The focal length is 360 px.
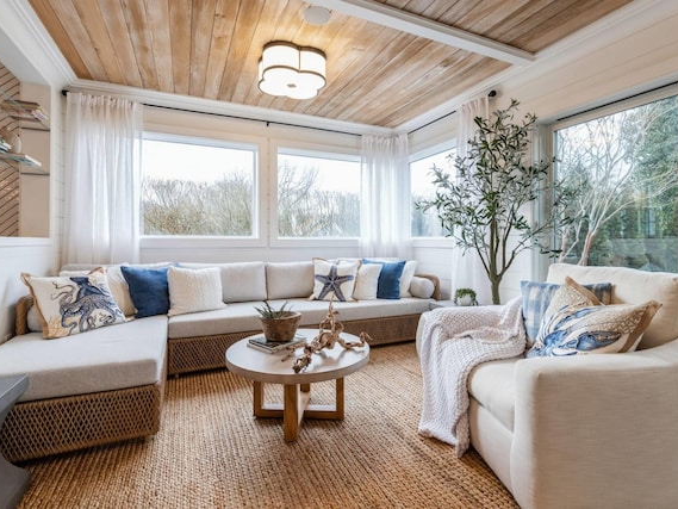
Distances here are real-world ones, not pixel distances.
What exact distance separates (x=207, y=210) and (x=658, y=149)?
3.84m

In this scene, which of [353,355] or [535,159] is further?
[535,159]

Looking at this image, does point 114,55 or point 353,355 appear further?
point 114,55

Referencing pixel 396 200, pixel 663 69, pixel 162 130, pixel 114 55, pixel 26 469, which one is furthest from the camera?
pixel 396 200

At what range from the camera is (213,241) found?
12.4 feet

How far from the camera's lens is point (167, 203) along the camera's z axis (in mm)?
3671

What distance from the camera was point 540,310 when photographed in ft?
6.24

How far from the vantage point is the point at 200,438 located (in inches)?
72.9

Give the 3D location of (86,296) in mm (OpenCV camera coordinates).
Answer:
(-1715, 283, 2363)

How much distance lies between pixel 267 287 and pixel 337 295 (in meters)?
0.73

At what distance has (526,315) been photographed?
1983 millimetres

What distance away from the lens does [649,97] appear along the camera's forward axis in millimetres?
2443

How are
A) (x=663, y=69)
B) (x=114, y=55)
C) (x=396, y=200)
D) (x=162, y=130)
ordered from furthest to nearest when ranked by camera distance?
(x=396, y=200) > (x=162, y=130) > (x=114, y=55) > (x=663, y=69)

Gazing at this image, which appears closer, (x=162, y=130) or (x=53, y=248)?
(x=53, y=248)

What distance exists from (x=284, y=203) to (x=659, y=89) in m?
3.34

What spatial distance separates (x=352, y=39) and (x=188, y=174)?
7.26ft

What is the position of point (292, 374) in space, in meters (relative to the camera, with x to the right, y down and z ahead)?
(-0.21, 0.55, 1.61)

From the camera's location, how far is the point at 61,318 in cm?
219

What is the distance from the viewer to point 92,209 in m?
3.16

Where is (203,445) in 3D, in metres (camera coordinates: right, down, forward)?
(-0.69, 0.97, 1.79)

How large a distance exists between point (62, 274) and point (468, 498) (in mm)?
2981

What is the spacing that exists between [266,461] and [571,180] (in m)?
3.05

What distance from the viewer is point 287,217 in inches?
167
